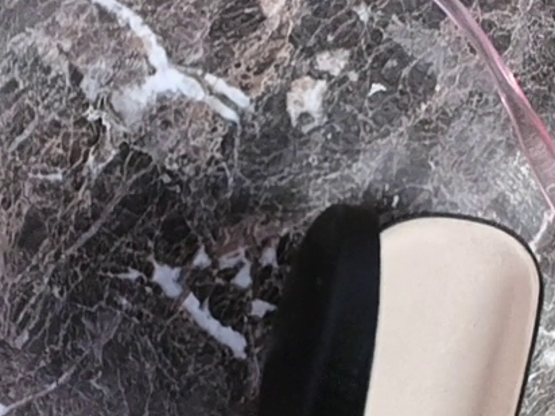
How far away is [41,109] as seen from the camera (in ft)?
0.411

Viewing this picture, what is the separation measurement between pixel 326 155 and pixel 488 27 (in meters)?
0.076

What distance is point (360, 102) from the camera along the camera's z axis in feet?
0.452

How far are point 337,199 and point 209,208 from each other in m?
0.038

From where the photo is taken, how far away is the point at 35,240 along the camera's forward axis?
127 mm

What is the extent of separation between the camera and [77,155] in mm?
128

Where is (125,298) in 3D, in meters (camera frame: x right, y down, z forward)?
(-0.046, 0.026, 0.132)

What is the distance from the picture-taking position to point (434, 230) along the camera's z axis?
0.427 feet

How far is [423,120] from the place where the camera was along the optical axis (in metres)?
0.141

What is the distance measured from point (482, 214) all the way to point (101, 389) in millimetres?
138

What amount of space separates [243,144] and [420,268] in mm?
64

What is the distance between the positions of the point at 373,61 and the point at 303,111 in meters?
0.028

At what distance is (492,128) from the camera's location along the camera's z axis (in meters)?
0.145

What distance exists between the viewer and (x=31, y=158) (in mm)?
126

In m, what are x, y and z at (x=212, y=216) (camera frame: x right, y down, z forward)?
(-0.019, 0.002, 0.134)

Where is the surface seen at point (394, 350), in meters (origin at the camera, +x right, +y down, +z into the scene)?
(0.036, 0.044, 0.134)

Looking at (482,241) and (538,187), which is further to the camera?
(538,187)

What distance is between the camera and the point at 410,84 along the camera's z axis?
14.0 centimetres

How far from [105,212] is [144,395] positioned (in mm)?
58

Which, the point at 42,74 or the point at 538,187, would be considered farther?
the point at 538,187
